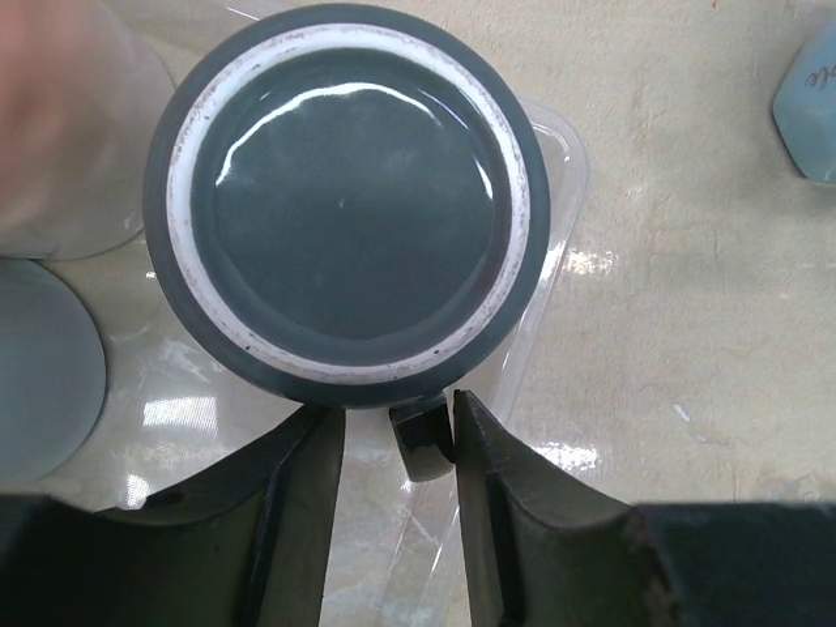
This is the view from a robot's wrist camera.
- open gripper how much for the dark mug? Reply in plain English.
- I'd say 80 mm.
